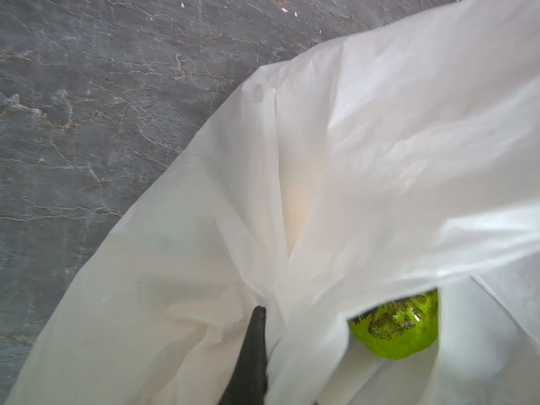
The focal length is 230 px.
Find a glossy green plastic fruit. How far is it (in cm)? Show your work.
Position in the image: (395, 328)
Edges: (361, 340), (437, 318)
Apparent span = √((437 − 361)² + (340 − 318)²) = 79 px
Actual span ≈ 5.8 cm
Depth = focal length × actual span ÷ apparent span = 230 × 5.8 ÷ 79 = 16.9 cm
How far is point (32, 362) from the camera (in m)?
0.13
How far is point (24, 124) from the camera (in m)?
0.15
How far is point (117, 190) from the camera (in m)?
0.16
